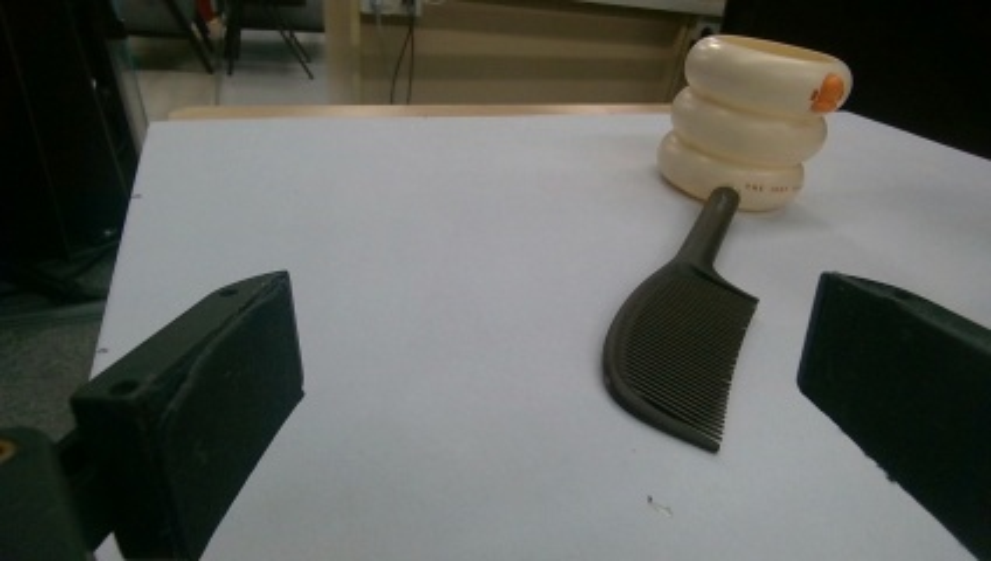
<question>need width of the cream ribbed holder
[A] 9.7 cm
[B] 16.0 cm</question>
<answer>A</answer>
